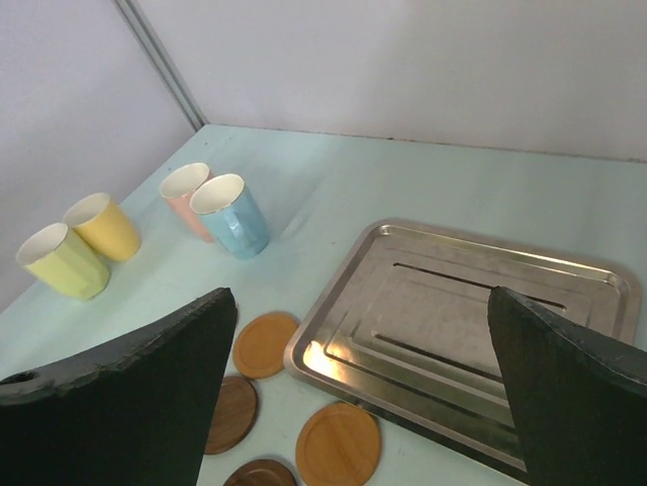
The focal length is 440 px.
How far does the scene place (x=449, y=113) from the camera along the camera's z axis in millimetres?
694

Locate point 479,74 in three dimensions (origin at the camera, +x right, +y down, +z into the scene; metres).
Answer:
(0.229, -0.247, 0.618)

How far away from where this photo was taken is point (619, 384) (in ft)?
0.228

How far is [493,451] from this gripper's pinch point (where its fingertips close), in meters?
0.325

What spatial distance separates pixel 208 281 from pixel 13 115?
1.579ft

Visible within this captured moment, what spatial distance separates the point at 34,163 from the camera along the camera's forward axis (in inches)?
33.36

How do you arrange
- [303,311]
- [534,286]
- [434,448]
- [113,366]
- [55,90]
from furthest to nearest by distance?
[55,90]
[303,311]
[534,286]
[434,448]
[113,366]

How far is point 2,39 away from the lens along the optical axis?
77.6 cm

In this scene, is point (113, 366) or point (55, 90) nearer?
point (113, 366)

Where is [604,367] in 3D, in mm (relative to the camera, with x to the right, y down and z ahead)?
(53, 23, 76)

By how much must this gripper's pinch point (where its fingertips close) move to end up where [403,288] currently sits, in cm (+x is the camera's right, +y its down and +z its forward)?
(9.0, 3.9, 39.8)

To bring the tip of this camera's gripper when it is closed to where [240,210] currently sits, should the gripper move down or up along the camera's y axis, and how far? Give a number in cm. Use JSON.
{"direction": "up", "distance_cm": 6.3}

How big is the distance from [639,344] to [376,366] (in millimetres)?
269

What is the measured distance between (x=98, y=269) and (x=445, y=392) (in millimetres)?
582

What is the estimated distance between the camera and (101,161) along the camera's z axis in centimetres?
94.0

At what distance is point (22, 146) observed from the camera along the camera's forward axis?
32.58 inches

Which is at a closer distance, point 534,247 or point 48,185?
point 534,247

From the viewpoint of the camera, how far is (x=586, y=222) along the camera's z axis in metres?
0.524

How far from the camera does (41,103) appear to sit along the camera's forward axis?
0.836 m

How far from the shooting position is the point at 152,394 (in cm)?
9.4

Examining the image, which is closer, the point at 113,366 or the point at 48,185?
the point at 113,366

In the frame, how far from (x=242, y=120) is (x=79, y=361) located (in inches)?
38.31

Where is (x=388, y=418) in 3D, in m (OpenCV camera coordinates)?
(0.066, 0.177, 0.433)

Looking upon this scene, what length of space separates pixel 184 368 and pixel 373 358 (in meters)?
0.406

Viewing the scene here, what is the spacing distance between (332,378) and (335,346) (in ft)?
0.133

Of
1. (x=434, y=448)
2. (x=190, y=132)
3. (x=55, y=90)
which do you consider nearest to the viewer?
(x=434, y=448)

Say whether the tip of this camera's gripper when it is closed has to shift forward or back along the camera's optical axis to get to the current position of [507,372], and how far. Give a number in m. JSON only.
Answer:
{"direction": "back", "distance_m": 0.023}
